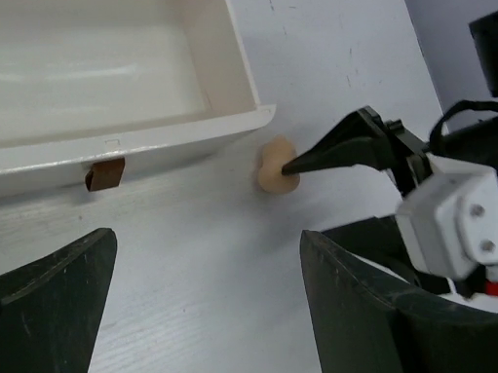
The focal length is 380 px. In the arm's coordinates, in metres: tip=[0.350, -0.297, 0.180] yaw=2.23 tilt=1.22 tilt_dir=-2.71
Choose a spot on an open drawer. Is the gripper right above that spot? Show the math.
Open drawer: pixel (62, 65)
Spot straight below the gripper: (99, 266)
Gap right in the image ≈ -0.044 m
Gap up in the image ≈ 0.146 m
Image right, in the arm's axes = (cos(yaw), sin(yaw)) = (cos(2.23), sin(2.23)) = (-0.612, 0.790)
Image up, in the arm's axes = (-sin(yaw), cos(yaw)) = (-0.790, -0.612)
Move = gap right × image right + gap up × image up = -0.044 × (-0.612, 0.790) + 0.146 × (-0.790, -0.612) = (-0.088, -0.124) m
Target = tip + move = (0.350, -0.297) + (-0.088, -0.124) = (0.262, -0.421) m
Distance to move = √((-0.088)² + (-0.124)²) = 0.152 m
Lined up (within 0.02 m)? 0.152 ≥ 0.02, so no
